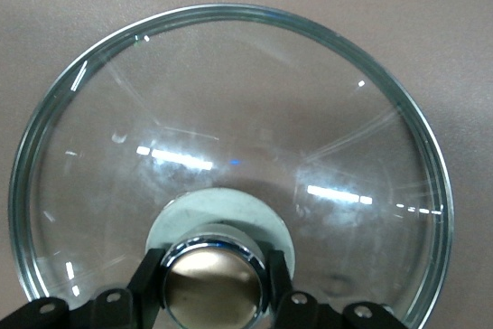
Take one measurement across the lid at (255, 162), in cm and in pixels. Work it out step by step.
Real size ≈ 23.4 cm
Opposite edges: (20, 146), (447, 176)
Size in pixels = √((447 − 20)² + (176 − 146)²) = 428 px
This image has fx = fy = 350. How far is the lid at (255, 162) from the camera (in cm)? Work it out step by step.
Distance = focal length × real size ÷ size in pixels = 350 × 23.4 ÷ 428 = 19.1 cm
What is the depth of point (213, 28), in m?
0.182
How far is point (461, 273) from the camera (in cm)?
20.0
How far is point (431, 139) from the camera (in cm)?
18.3
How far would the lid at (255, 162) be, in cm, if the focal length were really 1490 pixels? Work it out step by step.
Distance = focal length × real size ÷ size in pixels = 1490 × 23.4 ÷ 428 = 81.5 cm
